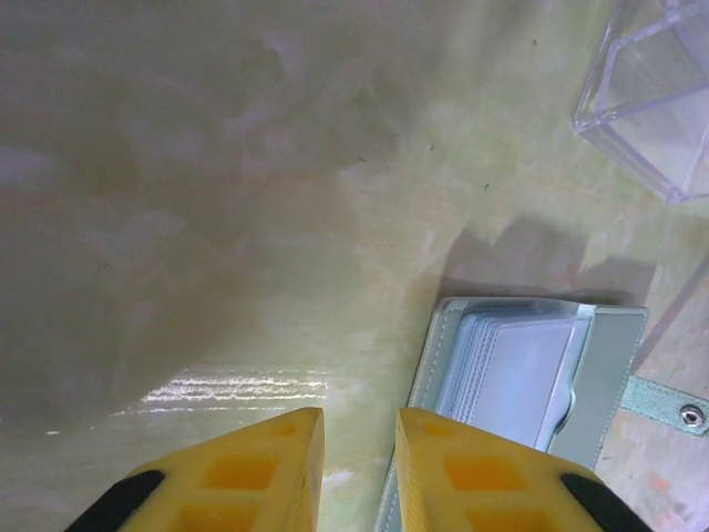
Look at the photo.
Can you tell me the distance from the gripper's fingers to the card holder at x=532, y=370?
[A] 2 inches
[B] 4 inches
[B]
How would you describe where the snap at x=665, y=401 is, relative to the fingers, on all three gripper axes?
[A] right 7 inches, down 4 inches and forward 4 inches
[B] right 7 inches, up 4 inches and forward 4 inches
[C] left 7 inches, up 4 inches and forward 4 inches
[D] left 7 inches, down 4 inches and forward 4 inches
[A]
